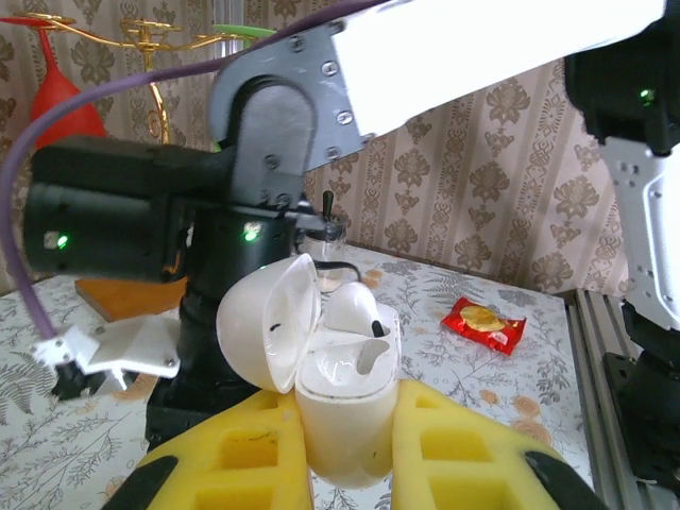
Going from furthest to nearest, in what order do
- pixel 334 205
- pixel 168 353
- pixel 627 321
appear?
pixel 334 205
pixel 627 321
pixel 168 353

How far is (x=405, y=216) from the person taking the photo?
2.645ft

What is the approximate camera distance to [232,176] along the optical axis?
186mm

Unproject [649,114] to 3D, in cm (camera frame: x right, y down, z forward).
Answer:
(18.9, -8.8, 25.3)

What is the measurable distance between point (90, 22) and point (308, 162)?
0.589 meters

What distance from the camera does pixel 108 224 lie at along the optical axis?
0.188 metres

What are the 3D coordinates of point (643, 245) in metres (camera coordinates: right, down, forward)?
(0.243, -0.008, 0.332)

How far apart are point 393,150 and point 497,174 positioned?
19.1cm

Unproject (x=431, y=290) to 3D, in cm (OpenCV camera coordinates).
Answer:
(14.2, 5.6, 66.7)

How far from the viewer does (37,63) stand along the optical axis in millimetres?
528

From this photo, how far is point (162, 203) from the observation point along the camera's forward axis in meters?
0.193

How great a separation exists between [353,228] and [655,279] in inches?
22.74

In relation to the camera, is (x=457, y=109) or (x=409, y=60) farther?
(x=457, y=109)

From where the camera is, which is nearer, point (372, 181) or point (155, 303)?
point (155, 303)

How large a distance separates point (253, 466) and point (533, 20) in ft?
0.774

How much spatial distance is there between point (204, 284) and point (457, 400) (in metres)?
0.328

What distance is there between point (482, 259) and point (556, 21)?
597 mm

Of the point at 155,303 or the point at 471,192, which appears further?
the point at 471,192

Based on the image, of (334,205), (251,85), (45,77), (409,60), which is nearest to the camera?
(251,85)

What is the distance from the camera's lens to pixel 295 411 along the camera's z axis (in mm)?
76

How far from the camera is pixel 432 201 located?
2.537 feet

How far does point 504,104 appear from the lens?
672 millimetres

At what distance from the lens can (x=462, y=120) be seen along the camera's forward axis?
705mm
